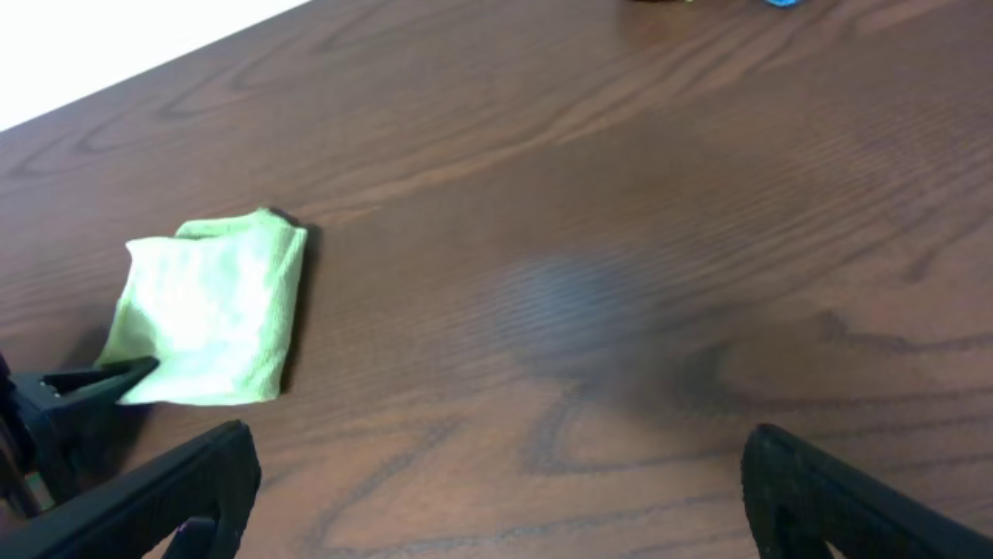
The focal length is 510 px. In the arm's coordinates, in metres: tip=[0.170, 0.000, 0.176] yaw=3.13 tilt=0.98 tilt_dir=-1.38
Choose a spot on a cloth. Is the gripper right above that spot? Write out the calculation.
Cloth: at (208, 297)
Spot straight below the gripper: (598, 529)
Offset right in the picture ≈ -0.257 m
Offset up in the picture ≈ 0.147 m
Picture right, in the arm's axes = (cos(yaw), sin(yaw)) = (cos(3.13), sin(3.13)) = (-1.000, 0.012)
Picture up, in the arm's axes = (-sin(yaw), cos(yaw)) = (-0.012, -1.000)
Move = offset right × picture right + offset up × picture up = -0.257 × (-1.000, 0.012) + 0.147 × (-0.012, -1.000) = (0.255, -0.150) m
Goal = tip + move = (0.170, 0.000) + (0.255, -0.150) = (0.425, -0.150) m
Length of the move = √(0.255² + (-0.150)²) = 0.296 m
Lined up (within 0.02 m)? 0.296 ≥ 0.02, so no
